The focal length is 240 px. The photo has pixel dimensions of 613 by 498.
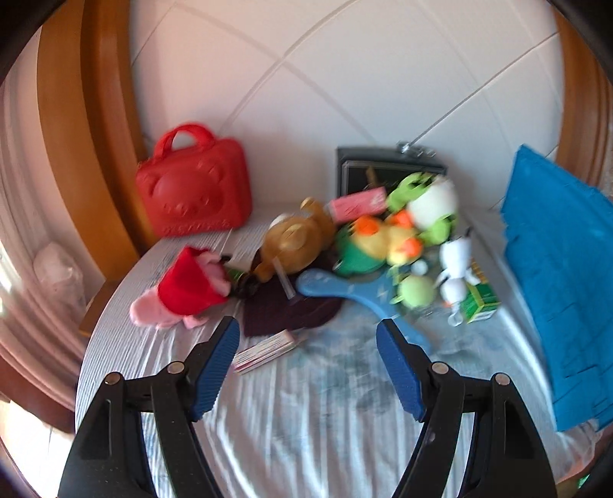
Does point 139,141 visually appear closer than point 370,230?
No

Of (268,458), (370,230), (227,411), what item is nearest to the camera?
(268,458)

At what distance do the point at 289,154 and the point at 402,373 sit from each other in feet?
2.09

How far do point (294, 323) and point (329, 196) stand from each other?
449mm

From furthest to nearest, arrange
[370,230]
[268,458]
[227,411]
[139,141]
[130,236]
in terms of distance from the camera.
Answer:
[130,236] > [139,141] > [370,230] > [227,411] > [268,458]

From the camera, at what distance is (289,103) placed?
1.695 feet

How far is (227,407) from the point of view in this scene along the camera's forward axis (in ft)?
0.91

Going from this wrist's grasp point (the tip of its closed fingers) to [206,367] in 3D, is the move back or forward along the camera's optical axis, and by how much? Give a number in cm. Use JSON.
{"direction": "back", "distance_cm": 5.5}

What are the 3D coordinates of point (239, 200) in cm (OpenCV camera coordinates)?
(-16.5, -14.7, 55.2)

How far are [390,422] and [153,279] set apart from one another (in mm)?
571

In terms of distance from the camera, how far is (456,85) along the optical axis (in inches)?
17.31

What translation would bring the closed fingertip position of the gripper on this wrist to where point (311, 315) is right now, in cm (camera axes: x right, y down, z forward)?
(0.9, 5.9, 25.9)

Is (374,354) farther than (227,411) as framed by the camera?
Yes

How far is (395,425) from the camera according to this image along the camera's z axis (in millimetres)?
249

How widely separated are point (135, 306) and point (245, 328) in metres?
0.20

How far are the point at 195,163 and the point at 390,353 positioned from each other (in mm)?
534

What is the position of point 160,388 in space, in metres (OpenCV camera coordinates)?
(-0.050, 0.044, 0.060)

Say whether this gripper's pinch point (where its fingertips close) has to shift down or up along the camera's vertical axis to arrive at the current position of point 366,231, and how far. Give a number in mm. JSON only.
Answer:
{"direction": "up", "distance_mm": 87}

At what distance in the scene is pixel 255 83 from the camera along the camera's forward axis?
0.47 meters

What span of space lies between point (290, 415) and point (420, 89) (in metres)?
0.79

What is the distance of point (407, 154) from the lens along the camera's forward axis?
53.6 cm

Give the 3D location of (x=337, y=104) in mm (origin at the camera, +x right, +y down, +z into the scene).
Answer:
(82, -410, 520)

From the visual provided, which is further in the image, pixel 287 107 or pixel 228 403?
pixel 287 107

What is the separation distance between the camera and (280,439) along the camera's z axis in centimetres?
24.5

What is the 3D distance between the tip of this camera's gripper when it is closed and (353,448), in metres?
0.24

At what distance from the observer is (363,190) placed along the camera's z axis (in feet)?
1.81

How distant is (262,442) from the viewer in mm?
240
